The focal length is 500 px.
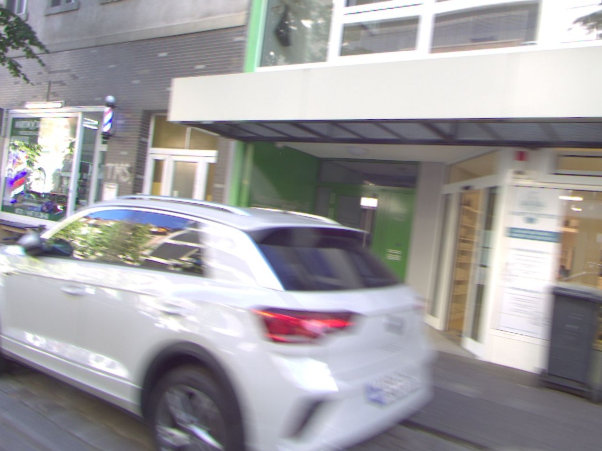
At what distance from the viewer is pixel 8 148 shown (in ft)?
44.7

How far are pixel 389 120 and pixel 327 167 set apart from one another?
16.2ft

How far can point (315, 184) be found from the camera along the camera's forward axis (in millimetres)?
9789

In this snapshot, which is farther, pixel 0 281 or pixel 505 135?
pixel 505 135

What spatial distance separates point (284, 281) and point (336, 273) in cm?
34

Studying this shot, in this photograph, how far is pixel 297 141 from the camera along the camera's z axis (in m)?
7.56

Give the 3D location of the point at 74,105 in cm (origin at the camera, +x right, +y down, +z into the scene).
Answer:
(-498, -255, 1185)

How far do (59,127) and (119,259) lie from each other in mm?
10079

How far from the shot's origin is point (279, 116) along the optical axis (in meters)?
6.18

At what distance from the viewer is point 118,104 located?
1082cm

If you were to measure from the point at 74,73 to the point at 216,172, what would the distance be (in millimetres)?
5364

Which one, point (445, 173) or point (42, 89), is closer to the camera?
point (445, 173)

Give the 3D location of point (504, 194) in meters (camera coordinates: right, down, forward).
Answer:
(2.49, -0.37, 5.80)

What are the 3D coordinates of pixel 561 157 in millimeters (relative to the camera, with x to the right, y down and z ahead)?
(3047, -780, 5504)

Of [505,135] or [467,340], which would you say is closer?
[505,135]

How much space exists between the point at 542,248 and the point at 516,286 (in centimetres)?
52

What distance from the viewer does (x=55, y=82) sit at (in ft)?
40.7

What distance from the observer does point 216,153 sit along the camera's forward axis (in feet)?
30.2

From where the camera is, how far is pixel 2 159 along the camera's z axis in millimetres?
13772

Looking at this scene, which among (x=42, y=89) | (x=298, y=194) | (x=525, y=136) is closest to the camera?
(x=525, y=136)

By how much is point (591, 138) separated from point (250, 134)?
464 centimetres

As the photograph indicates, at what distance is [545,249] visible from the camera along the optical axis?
18.0 ft

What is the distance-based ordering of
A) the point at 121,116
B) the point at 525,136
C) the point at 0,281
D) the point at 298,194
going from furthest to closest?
the point at 121,116, the point at 298,194, the point at 525,136, the point at 0,281
